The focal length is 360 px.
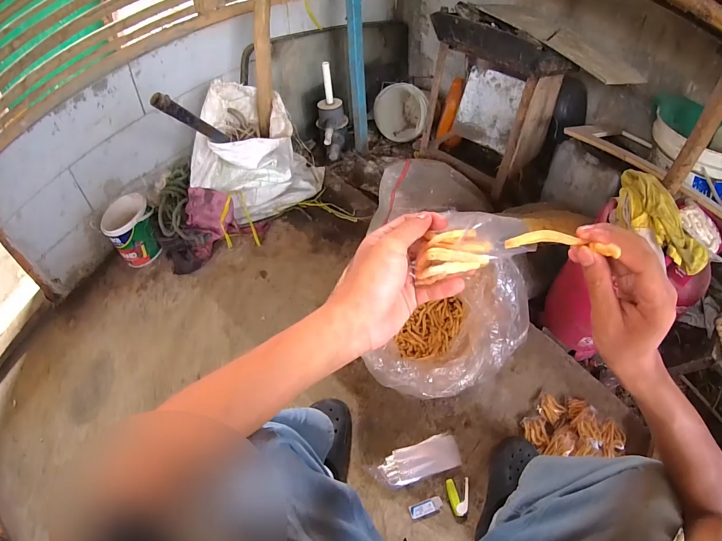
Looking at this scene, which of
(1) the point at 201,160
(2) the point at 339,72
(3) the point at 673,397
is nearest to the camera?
(3) the point at 673,397

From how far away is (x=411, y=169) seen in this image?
1046mm

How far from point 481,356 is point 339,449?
1.145ft

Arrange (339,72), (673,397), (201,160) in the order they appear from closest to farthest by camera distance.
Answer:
(673,397)
(201,160)
(339,72)

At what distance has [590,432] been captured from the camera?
0.655m

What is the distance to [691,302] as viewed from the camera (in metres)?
0.610

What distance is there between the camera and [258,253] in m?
1.088

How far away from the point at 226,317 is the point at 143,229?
423mm

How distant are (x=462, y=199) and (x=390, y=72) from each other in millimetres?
937

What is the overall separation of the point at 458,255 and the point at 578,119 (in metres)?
1.155

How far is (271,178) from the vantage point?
107.5cm

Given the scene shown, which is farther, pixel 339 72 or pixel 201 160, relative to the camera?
pixel 339 72

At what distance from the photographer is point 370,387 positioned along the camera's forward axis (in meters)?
0.822

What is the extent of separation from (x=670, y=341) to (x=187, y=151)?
1819mm

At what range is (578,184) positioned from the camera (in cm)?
100.3

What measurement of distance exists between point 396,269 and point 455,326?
1.885 ft

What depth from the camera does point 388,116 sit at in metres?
1.464

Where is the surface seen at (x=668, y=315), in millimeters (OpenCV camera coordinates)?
(210, 26, 180)

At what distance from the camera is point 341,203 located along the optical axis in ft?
3.929

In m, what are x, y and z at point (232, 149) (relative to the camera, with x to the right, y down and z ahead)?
(-0.354, -0.335, 0.915)

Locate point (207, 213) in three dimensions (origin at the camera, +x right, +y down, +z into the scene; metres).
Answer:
(-0.462, -0.178, 1.015)
